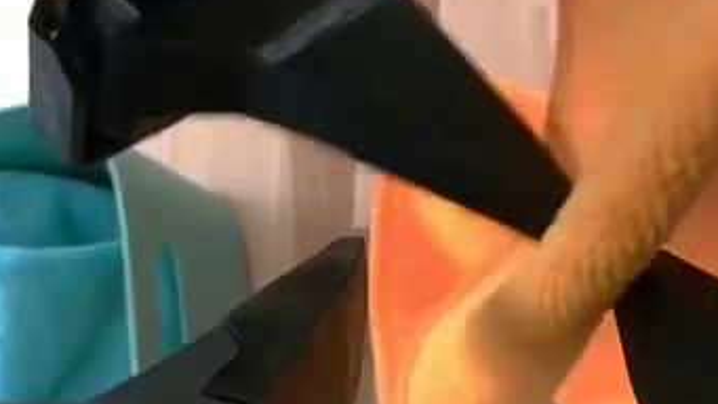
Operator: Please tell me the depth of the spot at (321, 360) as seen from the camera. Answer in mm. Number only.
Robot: 78
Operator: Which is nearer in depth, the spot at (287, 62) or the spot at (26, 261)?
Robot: spot at (287, 62)
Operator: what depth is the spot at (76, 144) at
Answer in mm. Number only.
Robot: 140
